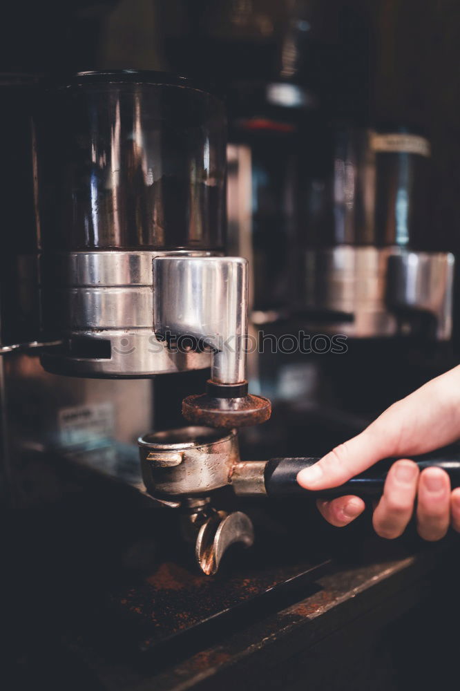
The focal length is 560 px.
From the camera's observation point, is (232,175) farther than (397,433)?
Yes

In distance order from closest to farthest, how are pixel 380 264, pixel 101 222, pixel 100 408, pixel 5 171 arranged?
1. pixel 101 222
2. pixel 5 171
3. pixel 100 408
4. pixel 380 264

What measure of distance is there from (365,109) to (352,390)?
2.13ft

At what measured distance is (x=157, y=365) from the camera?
58 cm

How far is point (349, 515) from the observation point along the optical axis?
615 millimetres

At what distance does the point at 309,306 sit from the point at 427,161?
42 cm

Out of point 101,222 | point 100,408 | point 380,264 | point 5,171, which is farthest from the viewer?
point 380,264

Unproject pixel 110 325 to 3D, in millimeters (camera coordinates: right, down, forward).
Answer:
(-122, -20, 571)

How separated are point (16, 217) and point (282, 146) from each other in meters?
0.61

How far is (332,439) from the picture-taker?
1018 mm

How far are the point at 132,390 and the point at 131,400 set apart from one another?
15 mm

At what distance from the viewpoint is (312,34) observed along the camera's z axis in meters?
1.08

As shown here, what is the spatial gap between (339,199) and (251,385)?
41 centimetres

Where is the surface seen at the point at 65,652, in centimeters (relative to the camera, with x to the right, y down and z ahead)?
(-16, 29, 53)

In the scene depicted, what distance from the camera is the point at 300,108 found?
1003 mm

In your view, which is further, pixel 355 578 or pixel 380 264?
pixel 380 264

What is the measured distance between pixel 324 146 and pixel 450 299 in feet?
1.14

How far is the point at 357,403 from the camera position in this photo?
4.49ft

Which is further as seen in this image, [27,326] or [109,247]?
[27,326]

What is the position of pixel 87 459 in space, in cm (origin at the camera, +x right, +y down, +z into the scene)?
(-19, 16, 76)

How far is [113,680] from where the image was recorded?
0.49 m

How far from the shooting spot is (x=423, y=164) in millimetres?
1052

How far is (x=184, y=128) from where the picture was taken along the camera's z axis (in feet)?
1.91
